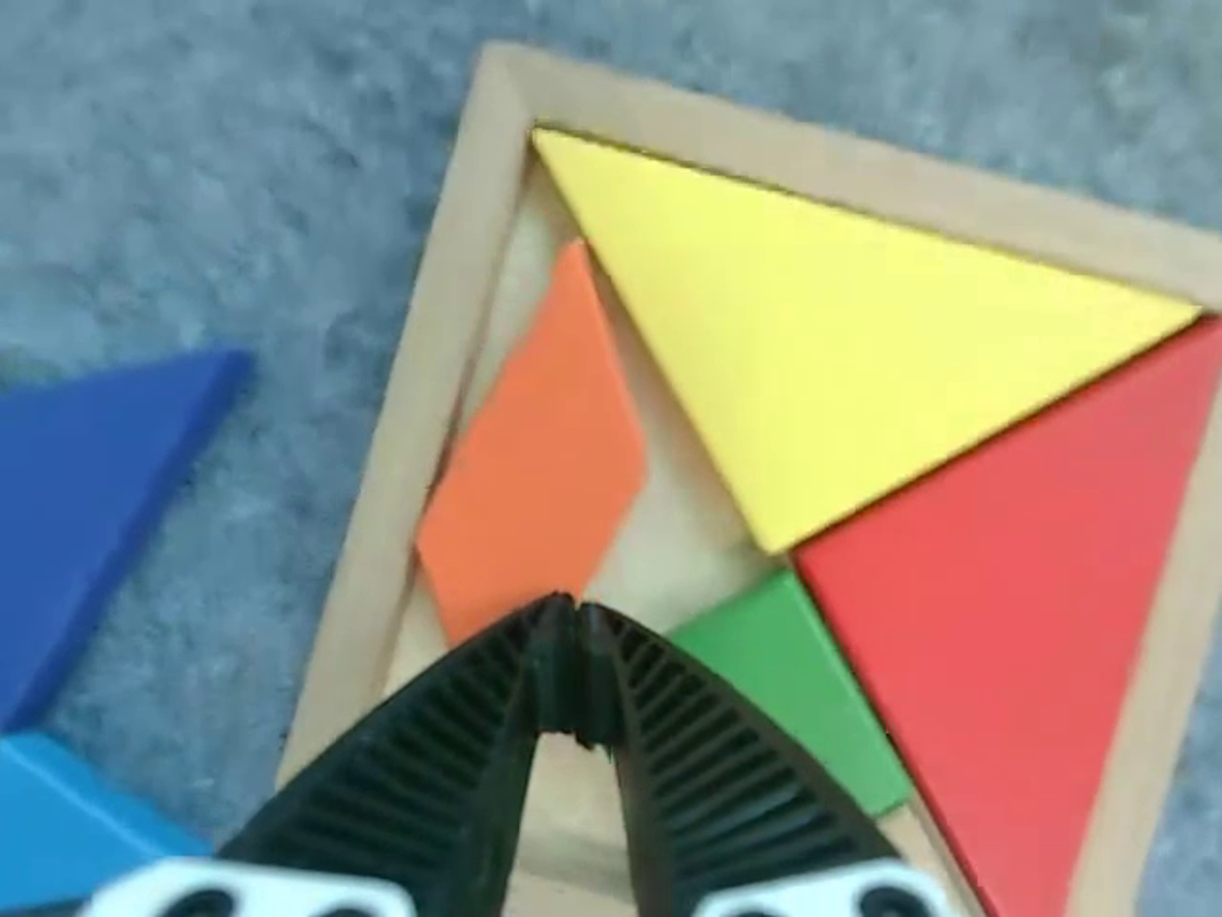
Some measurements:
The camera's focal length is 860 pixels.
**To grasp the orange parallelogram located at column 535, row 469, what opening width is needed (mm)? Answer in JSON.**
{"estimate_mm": 26}

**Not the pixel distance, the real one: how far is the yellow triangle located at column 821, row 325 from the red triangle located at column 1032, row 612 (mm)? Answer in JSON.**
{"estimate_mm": 49}

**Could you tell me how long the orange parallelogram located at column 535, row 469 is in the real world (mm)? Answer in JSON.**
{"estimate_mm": 50}

